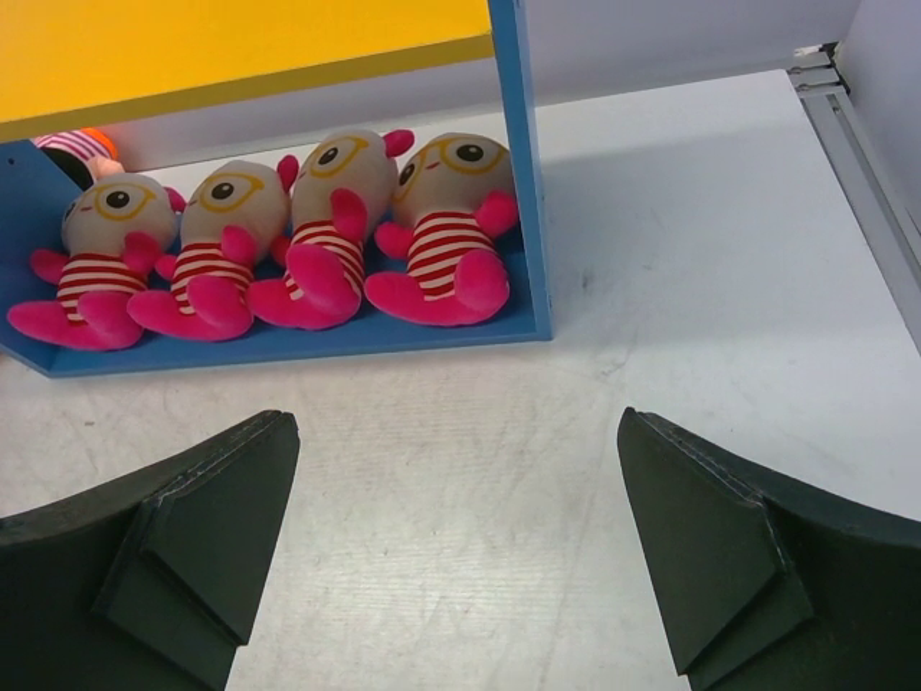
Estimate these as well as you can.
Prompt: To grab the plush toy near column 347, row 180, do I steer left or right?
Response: left

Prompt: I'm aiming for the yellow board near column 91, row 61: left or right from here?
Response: left

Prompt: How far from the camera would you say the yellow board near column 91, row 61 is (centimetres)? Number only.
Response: 31.1

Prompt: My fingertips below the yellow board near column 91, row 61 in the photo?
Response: yes

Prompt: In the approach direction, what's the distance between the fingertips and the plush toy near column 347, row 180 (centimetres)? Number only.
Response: 33.1

